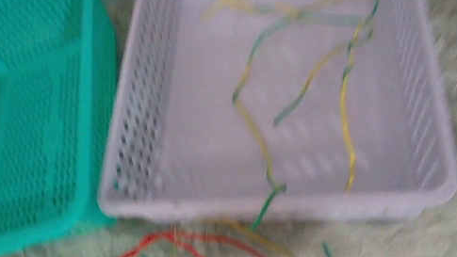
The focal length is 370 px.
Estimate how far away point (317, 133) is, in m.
0.340
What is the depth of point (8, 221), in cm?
43.9
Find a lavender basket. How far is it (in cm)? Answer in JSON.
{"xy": [181, 158], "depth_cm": 38.3}
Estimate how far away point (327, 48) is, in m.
0.371
